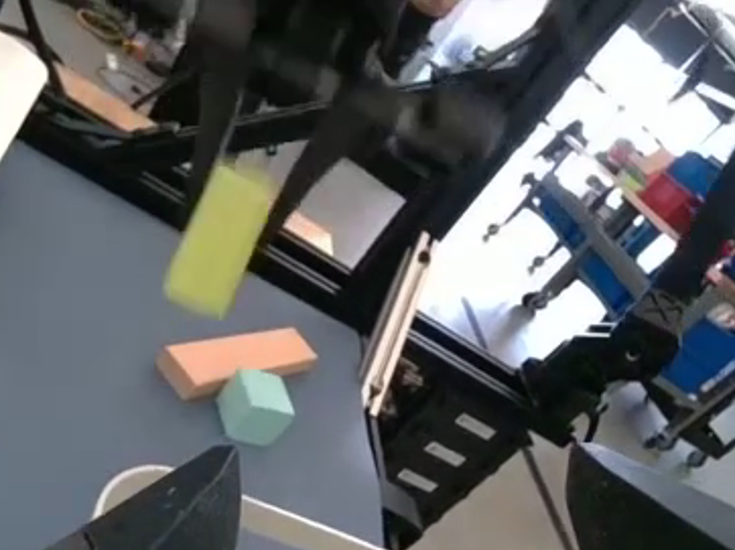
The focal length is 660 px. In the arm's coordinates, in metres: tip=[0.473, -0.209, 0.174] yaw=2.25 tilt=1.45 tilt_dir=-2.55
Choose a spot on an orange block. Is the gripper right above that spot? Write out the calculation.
Orange block: pixel (236, 360)
Going straight down, the gripper lands: below the picture
Error right in the picture ≈ 0.012 m
Error up in the picture ≈ 0.264 m
Picture right, in the arm's axes = (cos(yaw), sin(yaw)) = (cos(2.25), sin(2.25)) = (-0.628, 0.778)
Picture up, in the arm's axes = (-sin(yaw), cos(yaw)) = (-0.778, -0.628)
Move = error right · picture right + error up · picture up = 0.012 · (-0.628, 0.778) + 0.264 · (-0.778, -0.628) = (-0.213, -0.156) m
Goal = tip + move = (0.473, -0.209) + (-0.213, -0.156) = (0.260, -0.365) m
Distance to move = √((-0.213)² + (-0.156)²) = 0.264 m
Lined up (within 0.02 m)? 0.264 ≥ 0.02, so no
